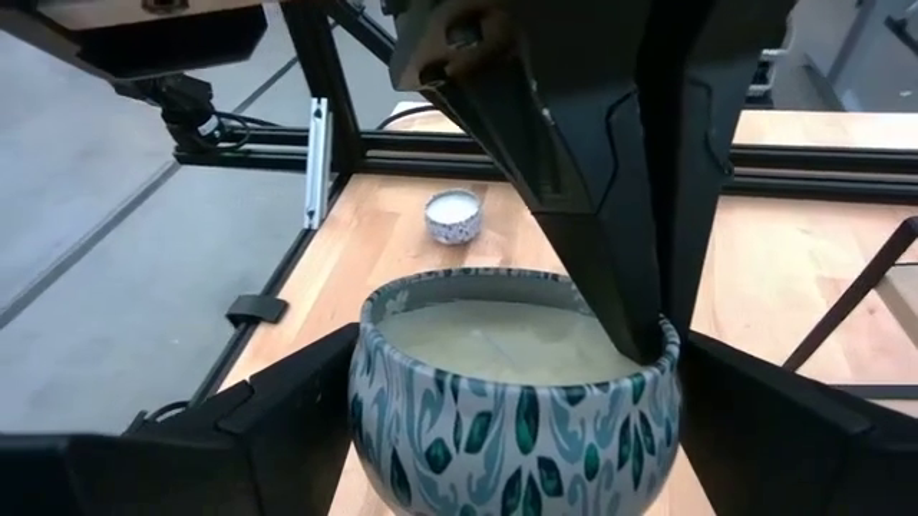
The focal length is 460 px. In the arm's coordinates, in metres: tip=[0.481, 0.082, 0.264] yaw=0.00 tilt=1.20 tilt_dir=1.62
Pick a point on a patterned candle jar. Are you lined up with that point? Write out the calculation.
Patterned candle jar: pixel (476, 446)
Spot straight below the gripper: (505, 339)
Gap right in the picture ≈ -0.006 m
Gap up in the picture ≈ -0.036 m
Picture right, in the arm's axes = (cos(yaw), sin(yaw)) = (cos(0.00), sin(0.00)) = (1.000, 0.000)
Picture up, in the arm's axes = (-sin(yaw), cos(yaw)) = (0.000, 1.000)
Move = gap right × picture right + gap up × picture up = -0.006 × (1.000, 0.000) + (-0.036) × (0.000, 1.000) = (-0.006, -0.036) m
New position = tip + move = (0.481, 0.082) + (-0.006, -0.036) = (0.475, 0.046) m
Length of the move = √((-0.006)² + (-0.036)²) = 0.036 m
Lined up (within 0.02 m)? 0.036 ≥ 0.02, so no
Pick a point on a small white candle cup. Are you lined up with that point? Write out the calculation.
Small white candle cup: pixel (453, 207)
Spot straight below the gripper: (505, 339)
Gap right in the picture ≈ -0.045 m
Gap up in the picture ≈ 0.339 m
Picture right, in the arm's axes = (cos(yaw), sin(yaw)) = (cos(0.00), sin(0.00)) = (1.000, 0.000)
Picture up, in the arm's axes = (-sin(yaw), cos(yaw)) = (0.000, 1.000)
Move = gap right × picture right + gap up × picture up = -0.045 × (1.000, 0.000) + 0.339 × (0.000, 1.000) = (-0.045, 0.339) m
New position = tip + move = (0.481, 0.082) + (-0.045, 0.339) = (0.436, 0.421) m
Length of the move = √((-0.045)² + 0.339²) = 0.342 m
Lined up (within 0.02 m)? 0.342 ≥ 0.02, so no
